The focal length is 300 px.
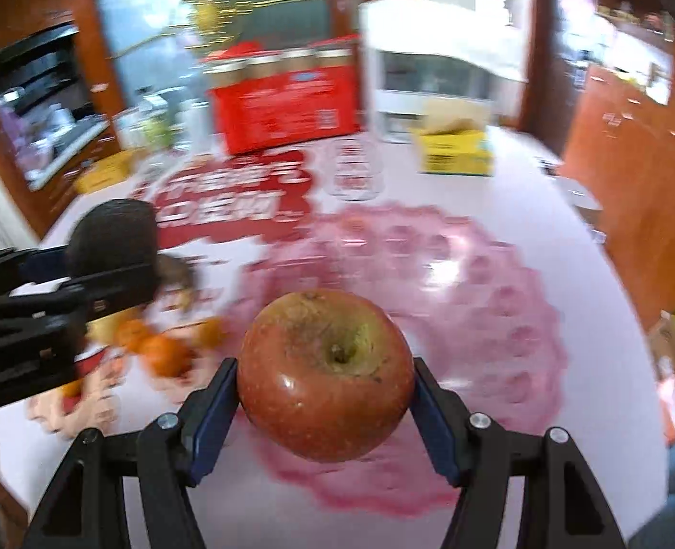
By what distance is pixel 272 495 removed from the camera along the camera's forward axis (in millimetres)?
181

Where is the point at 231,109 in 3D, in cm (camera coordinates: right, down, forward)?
(-19.5, -31.6, 46.7)

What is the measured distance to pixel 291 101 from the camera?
486 millimetres

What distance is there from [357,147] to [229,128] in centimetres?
25.4

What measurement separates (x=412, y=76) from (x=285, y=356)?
536 mm

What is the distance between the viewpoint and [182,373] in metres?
0.25

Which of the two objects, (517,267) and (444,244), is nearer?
(517,267)

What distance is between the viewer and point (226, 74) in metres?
0.42

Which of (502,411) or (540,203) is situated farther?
(540,203)

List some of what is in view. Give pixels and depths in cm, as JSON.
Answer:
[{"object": "red apple", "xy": [325, 382], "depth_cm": 8.1}, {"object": "pink scalloped plate", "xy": [490, 300], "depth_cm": 25.3}]

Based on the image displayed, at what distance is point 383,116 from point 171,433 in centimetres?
56.4

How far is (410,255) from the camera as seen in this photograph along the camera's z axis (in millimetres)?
296

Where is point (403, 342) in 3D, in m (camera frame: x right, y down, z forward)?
(0.023, 0.023, 0.098)

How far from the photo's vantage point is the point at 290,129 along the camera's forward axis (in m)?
0.53

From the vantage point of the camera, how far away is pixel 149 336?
26.3 cm

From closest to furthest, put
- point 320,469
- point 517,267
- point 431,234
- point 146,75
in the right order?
point 320,469
point 517,267
point 431,234
point 146,75

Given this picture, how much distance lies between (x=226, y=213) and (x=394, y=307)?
0.28 m

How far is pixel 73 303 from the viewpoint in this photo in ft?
0.23
